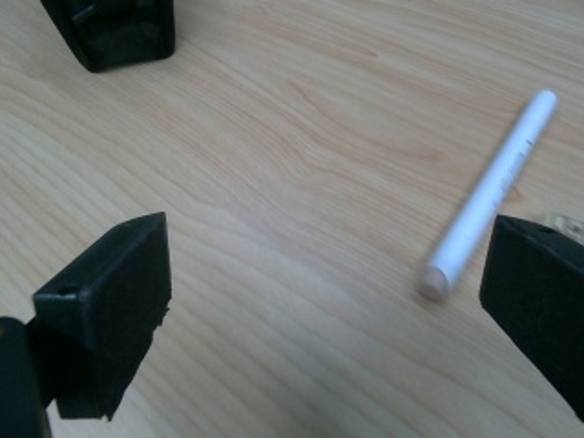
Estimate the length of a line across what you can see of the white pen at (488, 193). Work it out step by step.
Actual size ≈ 1.3 cm
Edge pixels: (475, 186), (502, 201)
Size in pixels = √((502 − 475)² + (201 − 186)²) = 31 px
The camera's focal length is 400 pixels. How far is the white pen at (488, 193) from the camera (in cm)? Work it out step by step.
Depth = focal length × actual size / size in pixels = 400 × 1.3 / 31 = 16.8 cm
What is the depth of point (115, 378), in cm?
7.0
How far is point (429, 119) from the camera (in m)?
0.219
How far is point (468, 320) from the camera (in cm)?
15.0
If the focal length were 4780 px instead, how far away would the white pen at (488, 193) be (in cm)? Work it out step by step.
Depth = focal length × actual size / size in pixels = 4780 × 1.3 / 31 = 200.5 cm
